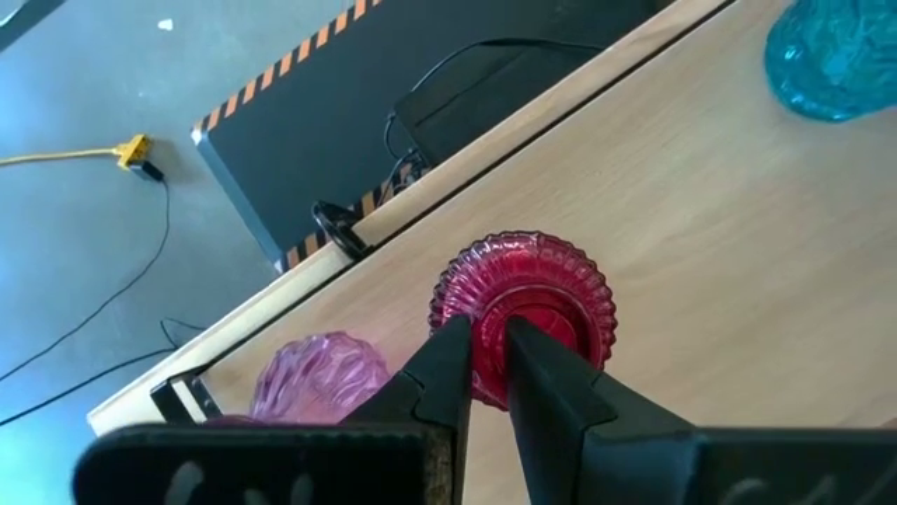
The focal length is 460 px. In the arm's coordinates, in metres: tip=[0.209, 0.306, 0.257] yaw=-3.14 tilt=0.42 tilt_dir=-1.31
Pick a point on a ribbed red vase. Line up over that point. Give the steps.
Ribbed red vase: pixel (522, 274)
Spot straight below the gripper: (499, 308)
Error right in the image ≈ 0.007 m
Error up in the image ≈ 0.015 m
Image right, in the arm's axes = (cos(yaw), sin(yaw)) = (cos(-3.14), sin(-3.14)) = (-1.000, -0.002)
Image up, in the arm's axes = (-sin(yaw), cos(yaw)) = (0.002, -1.000)
Move = error right × image right + error up × image up = 0.007 × (-1.000, -0.002) + 0.015 × (0.002, -1.000) = (-0.007, -0.015) m
New position = tip + move = (0.209, 0.306) + (-0.007, -0.015) = (0.202, 0.291) m
Length of the move = √((-0.007)² + (-0.015)²) = 0.017 m
Lined up to begin with (within 0.02 m)? 0.017 < 0.02, so yes
